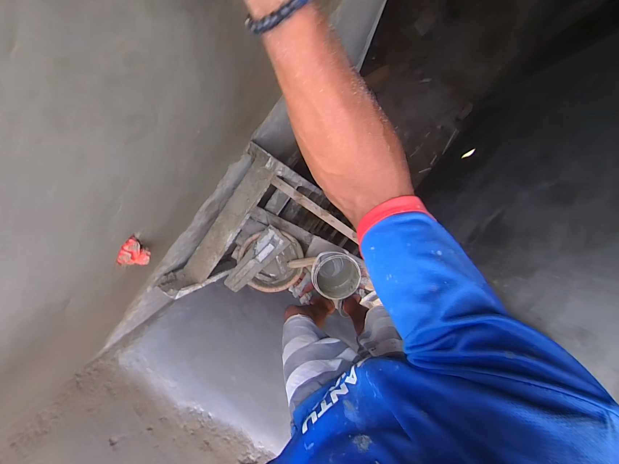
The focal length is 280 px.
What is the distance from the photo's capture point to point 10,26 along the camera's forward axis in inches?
6.80

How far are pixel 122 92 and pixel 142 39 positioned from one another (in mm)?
54

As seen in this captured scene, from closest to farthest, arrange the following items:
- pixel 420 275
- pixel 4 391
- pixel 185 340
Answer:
1. pixel 420 275
2. pixel 4 391
3. pixel 185 340

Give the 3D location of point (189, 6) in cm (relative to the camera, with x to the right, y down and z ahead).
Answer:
(-12.1, -22.9, 28.3)

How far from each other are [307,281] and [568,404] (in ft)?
3.688

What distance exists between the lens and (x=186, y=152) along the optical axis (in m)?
0.485

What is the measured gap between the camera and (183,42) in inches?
12.15

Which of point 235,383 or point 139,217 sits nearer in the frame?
point 139,217

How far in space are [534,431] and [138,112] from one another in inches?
17.28

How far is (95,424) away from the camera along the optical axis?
0.639 metres

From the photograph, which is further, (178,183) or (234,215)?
(234,215)

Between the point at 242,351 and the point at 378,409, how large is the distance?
3.502ft

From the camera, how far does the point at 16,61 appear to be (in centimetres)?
18.6

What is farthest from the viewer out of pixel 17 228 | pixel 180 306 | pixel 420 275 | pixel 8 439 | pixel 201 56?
pixel 180 306

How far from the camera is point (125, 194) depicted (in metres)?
0.397

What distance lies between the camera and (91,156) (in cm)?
29.6

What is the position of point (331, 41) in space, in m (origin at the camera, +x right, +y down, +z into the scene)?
(0.015, -0.131, 0.192)

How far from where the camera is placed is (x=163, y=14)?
265mm

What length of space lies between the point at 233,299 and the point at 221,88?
4.610 feet

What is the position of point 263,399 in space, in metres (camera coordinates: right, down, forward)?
(-0.172, 0.626, 1.042)

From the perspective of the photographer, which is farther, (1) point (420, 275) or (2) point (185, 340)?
(2) point (185, 340)

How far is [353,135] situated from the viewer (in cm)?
22.8

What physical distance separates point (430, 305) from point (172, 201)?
514 millimetres
